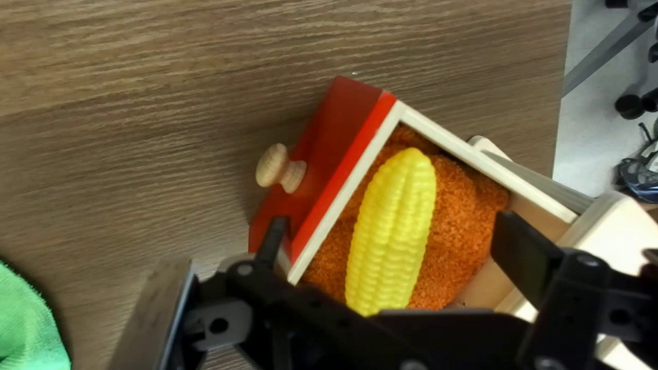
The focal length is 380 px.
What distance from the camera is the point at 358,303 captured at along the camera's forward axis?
226 mm

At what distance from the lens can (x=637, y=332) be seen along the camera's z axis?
0.107 meters

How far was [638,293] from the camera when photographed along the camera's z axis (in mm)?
105

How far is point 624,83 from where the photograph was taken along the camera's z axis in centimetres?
132.8

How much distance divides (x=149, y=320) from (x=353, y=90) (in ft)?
0.508

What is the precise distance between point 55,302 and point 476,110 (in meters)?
0.331

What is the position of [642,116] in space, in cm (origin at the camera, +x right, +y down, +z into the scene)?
(115.2, -25.8, 139.4)

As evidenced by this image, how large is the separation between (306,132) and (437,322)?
7.25 inches

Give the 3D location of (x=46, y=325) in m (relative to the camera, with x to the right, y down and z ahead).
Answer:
(-0.188, 0.092, 0.250)

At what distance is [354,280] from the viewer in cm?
22.5

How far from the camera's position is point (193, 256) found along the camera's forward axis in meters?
0.273

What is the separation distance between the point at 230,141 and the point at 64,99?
94 millimetres

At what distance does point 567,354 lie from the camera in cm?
7.1

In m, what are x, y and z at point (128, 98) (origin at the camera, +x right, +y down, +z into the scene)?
(-0.119, -0.052, 0.222)

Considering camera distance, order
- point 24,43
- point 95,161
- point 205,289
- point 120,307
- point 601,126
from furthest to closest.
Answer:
point 601,126 → point 120,307 → point 95,161 → point 24,43 → point 205,289

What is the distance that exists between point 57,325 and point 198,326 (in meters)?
0.241

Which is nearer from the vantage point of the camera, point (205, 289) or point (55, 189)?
point (205, 289)

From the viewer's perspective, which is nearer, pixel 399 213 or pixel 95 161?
pixel 399 213

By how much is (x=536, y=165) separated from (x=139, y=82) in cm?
30.6

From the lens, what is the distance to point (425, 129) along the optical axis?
0.177 meters

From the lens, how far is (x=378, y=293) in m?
0.218

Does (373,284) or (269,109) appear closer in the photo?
(373,284)

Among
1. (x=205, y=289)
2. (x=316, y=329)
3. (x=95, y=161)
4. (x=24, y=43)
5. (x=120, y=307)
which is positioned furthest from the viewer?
(x=120, y=307)
